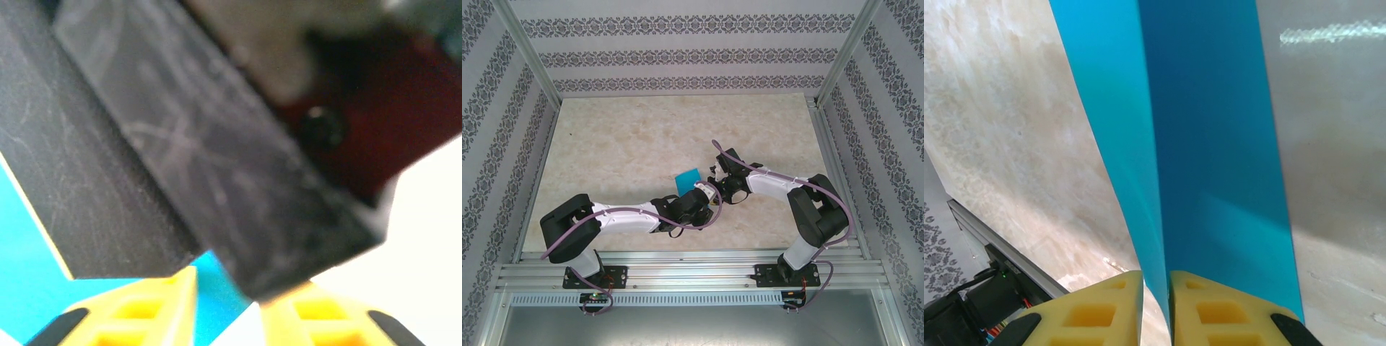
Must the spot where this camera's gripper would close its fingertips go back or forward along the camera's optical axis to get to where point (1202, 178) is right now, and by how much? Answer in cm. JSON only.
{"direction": "forward", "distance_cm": 1.9}

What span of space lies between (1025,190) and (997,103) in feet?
0.27

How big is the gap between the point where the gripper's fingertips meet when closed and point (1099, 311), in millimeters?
27

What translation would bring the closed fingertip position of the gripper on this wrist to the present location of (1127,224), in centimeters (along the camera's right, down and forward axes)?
(-1.7, -0.6, 7.7)

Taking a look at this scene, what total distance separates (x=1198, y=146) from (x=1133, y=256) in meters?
0.10

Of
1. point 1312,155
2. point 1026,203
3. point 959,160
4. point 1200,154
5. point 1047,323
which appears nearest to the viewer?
point 1047,323

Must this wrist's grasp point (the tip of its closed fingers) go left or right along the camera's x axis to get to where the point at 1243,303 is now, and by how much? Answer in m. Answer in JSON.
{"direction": "right", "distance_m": 0.021}

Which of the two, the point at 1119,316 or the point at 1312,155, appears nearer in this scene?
the point at 1119,316

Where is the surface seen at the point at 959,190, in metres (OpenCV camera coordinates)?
(-0.324, 0.024, 0.465)

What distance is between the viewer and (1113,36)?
11.4 cm

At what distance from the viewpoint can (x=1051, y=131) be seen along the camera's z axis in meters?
0.19

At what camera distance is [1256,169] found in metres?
0.10

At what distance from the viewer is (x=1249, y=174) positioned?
0.10 metres

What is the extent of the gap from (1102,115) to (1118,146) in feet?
0.06

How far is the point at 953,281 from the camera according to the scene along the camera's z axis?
66.6 centimetres

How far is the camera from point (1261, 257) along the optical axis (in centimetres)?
11.1

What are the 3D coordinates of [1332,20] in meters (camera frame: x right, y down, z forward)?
(0.045, -0.040, 0.071)

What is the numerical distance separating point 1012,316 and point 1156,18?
1.565ft

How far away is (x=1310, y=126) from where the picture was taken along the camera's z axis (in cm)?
8.4

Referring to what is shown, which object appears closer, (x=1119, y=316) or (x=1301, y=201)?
(x=1119, y=316)

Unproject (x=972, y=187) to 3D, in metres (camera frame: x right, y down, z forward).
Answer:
(-0.261, 0.017, 0.400)

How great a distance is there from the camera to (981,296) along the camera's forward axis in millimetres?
368

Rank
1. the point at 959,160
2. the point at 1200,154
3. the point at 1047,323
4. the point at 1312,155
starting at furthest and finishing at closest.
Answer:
the point at 959,160, the point at 1200,154, the point at 1312,155, the point at 1047,323

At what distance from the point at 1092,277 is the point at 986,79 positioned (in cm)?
18.1

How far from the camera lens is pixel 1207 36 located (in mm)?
89

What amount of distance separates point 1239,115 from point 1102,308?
71 millimetres

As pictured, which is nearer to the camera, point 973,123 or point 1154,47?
point 1154,47
